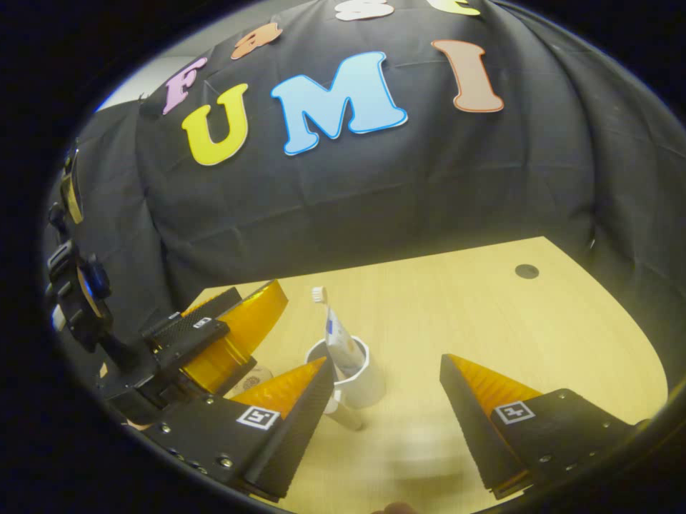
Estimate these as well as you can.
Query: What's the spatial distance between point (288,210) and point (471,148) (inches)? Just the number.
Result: 22.6
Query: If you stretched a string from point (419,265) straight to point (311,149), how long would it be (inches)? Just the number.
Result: 18.5
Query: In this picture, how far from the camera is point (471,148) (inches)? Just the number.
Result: 18.5
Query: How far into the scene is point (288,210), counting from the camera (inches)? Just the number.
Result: 27.6
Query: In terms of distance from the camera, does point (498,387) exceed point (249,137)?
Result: No.
